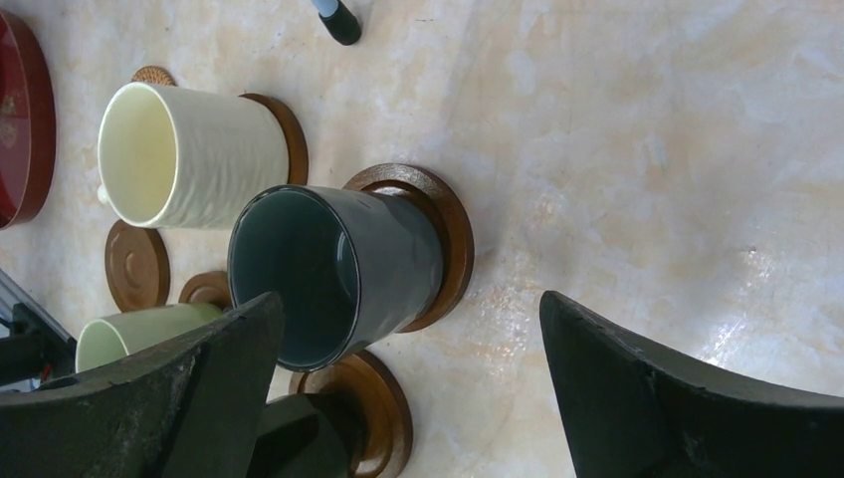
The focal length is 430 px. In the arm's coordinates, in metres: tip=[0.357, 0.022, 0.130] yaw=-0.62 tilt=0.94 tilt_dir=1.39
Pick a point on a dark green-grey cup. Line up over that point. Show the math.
Dark green-grey cup: pixel (335, 248)
Spot straight below the gripper: (513, 269)
Offset right in the image ~ -0.111 m
Offset up in the image ~ 0.009 m
Image right, in the arm's axes = (cos(yaw), sin(yaw)) = (cos(-0.62), sin(-0.62)) = (0.814, -0.581)
Image up, in the arm's axes = (-sin(yaw), cos(yaw)) = (0.581, 0.814)
Move = offset right * image right + offset up * image up = -0.111 * (0.814, -0.581) + 0.009 * (0.581, 0.814) = (-0.085, 0.072) m
Target = tip + move = (0.357, 0.022) + (-0.085, 0.072) = (0.272, 0.094) m
Distance to move = sqrt((-0.085)**2 + 0.072**2) = 0.111 m
Lined up before moving (within 0.02 m)? 0.111 >= 0.02, so no
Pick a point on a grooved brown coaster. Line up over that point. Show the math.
Grooved brown coaster: pixel (135, 253)
Spot straight below the gripper: (513, 269)
Offset right in the image ~ -0.401 m
Offset up in the image ~ -0.008 m, after correcting for the viewing angle (in raw pixels, the point is above the landing spot)
Image right, in the arm's axes = (cos(yaw), sin(yaw)) = (cos(-0.62), sin(-0.62)) = (0.814, -0.581)
Image up, in the arm's axes = (-sin(yaw), cos(yaw)) = (0.581, 0.814)
Move = offset right * image right + offset up * image up = -0.401 * (0.814, -0.581) + (-0.008) * (0.581, 0.814) = (-0.331, 0.226) m
Target = tip + move = (0.357, 0.022) + (-0.331, 0.226) = (0.026, 0.248) m
Distance to move = sqrt((-0.331)**2 + 0.226**2) = 0.401 m
Lined up before moving (within 0.02 m)? 0.401 >= 0.02, so no
